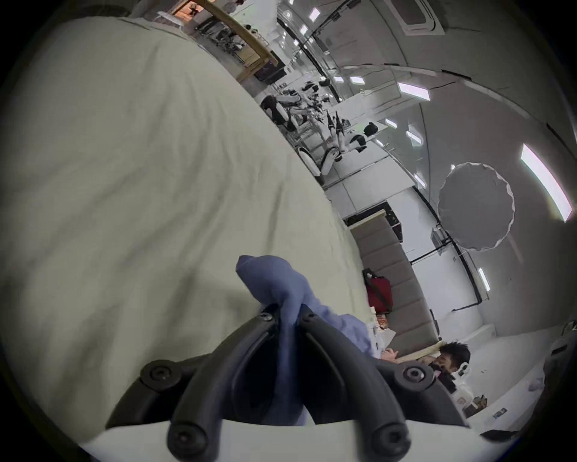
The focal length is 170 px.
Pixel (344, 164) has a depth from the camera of 369.2 cm.
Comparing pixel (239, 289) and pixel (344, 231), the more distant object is pixel (344, 231).
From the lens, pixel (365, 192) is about 297.2 cm away.
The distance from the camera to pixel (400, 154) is 726.4 cm.
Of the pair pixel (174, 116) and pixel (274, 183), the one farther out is pixel (274, 183).
